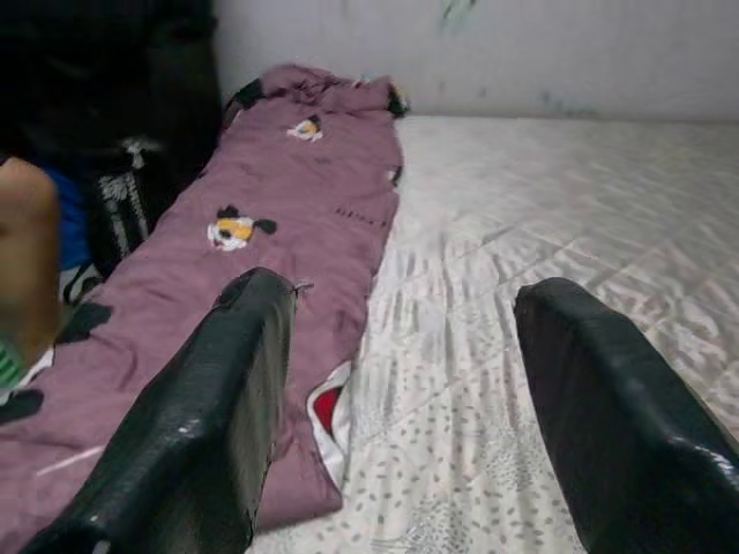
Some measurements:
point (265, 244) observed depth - 31 in
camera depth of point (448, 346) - 24 in
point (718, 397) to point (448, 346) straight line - 12 in
